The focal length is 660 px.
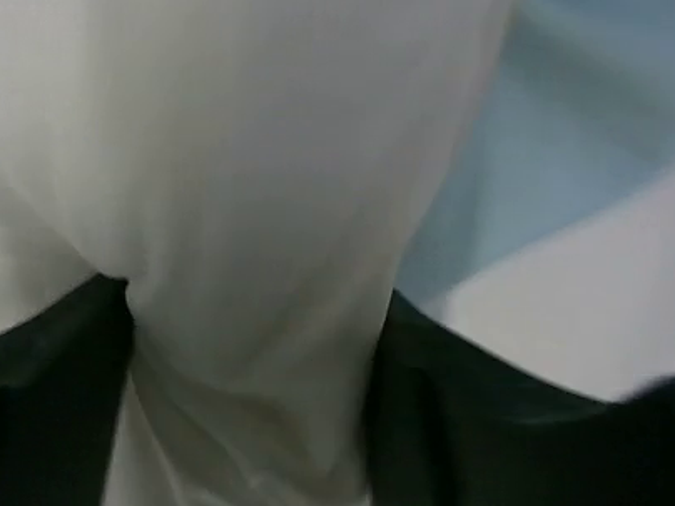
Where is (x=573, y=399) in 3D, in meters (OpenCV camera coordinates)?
(0.027, 0.017, 0.079)

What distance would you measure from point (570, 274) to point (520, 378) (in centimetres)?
13.8

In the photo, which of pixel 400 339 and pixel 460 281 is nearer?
pixel 400 339

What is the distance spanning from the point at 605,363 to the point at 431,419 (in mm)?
169

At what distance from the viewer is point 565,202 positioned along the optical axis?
0.208 m

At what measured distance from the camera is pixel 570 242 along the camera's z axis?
0.696 ft

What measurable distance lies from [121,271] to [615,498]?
12.7 centimetres

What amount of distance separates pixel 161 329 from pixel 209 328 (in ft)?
0.035

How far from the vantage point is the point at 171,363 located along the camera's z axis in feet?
0.466

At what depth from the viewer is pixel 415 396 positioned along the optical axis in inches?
3.48

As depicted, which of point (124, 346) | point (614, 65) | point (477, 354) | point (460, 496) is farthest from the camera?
point (614, 65)

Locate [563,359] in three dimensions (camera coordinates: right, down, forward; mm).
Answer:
(74, 35, 229)

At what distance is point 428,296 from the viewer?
215 mm

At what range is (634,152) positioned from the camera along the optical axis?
0.204 meters

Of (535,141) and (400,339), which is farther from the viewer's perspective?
(535,141)

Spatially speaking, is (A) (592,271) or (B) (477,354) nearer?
(B) (477,354)

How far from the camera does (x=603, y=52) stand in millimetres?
188

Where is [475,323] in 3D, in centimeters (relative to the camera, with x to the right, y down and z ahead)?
(4.4, 2.3, 22.1)

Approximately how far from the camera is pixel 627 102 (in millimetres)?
196

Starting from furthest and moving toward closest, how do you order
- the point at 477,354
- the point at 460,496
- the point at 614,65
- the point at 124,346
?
the point at 614,65
the point at 124,346
the point at 477,354
the point at 460,496

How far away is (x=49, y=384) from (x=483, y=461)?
2.47 inches

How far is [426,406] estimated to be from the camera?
83mm
